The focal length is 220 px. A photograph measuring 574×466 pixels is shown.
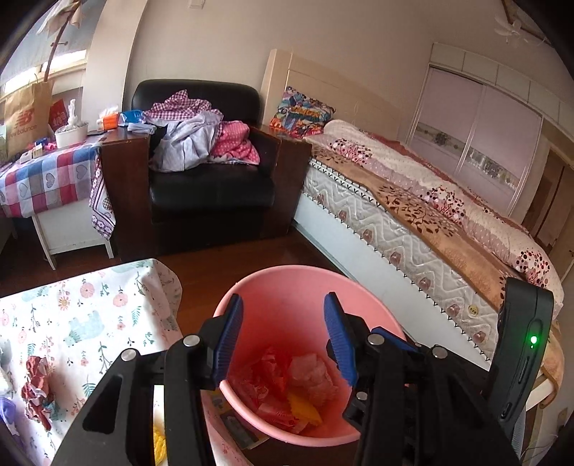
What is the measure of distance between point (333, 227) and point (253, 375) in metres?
0.805

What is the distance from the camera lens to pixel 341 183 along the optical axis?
36.40 inches

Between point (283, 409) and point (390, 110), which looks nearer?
point (283, 409)

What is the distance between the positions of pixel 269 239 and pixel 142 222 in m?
0.671

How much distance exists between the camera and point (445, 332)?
614 millimetres

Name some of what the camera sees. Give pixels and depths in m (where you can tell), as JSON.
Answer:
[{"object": "crumpled red paper ball", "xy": [36, 387]}, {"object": "black armchair", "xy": [212, 186], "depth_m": 0.840}, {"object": "bed", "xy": [413, 201], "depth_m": 0.802}, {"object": "floral cloth", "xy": [72, 323]}, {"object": "checked-cloth table", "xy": [47, 172]}, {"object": "pink bin", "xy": [287, 287], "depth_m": 0.295}]

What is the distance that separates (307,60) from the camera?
1.196m

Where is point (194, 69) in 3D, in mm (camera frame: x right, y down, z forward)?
(-568, -1089, 973)

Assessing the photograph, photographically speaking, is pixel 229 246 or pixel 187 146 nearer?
pixel 187 146

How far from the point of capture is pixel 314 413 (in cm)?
28.2

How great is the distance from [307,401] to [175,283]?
0.317 metres

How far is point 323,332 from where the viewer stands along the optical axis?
33.0 centimetres

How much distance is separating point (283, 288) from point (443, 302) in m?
0.666

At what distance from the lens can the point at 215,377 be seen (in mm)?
64

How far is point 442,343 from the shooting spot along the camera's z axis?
24.56 inches

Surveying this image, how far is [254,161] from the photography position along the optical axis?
3.463 feet

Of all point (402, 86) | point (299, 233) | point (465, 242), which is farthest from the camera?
point (402, 86)

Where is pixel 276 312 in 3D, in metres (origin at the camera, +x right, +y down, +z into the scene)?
(-0.013, 0.100, 0.310)
